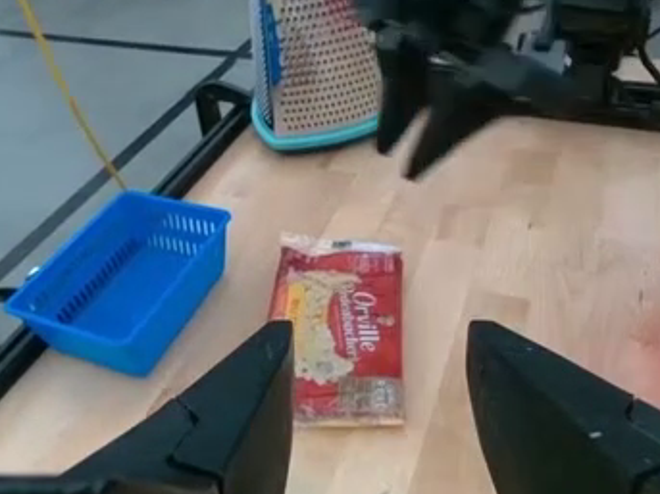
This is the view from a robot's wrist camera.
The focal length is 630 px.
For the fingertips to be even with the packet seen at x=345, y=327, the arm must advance 12.2 inches.
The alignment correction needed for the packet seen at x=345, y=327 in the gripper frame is 0.3 inches to the right and 6.5 inches down.
